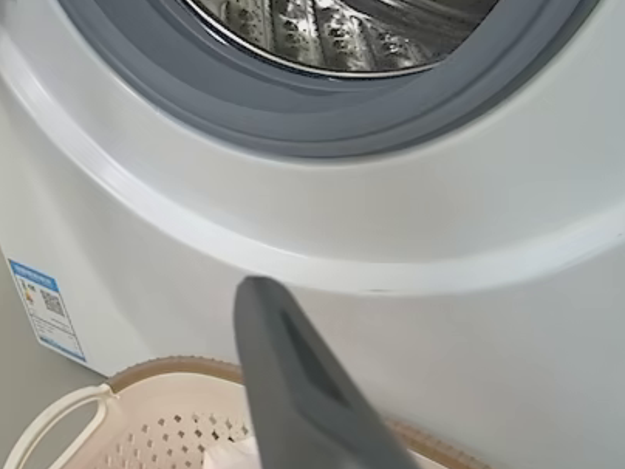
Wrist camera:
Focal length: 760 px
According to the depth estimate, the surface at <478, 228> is 43.2 centimetres from the camera.
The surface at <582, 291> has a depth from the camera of 40.4 centimetres.
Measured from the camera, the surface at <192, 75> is 48.1 centimetres away.
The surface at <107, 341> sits 66.7 centimetres from the camera.
